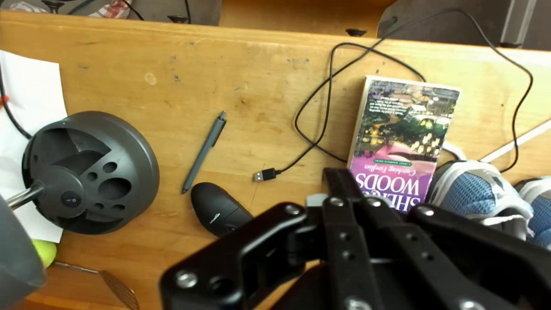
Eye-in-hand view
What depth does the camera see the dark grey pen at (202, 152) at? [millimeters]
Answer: Around 435 millimeters.
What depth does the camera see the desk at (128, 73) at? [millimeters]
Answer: Around 420 millimeters.
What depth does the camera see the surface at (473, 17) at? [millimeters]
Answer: Around 1007 millimeters.
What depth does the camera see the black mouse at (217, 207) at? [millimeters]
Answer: Around 438 millimeters.
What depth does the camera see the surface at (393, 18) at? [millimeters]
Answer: Around 1036 millimeters.
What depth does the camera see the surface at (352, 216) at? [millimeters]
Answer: Around 117 millimeters.
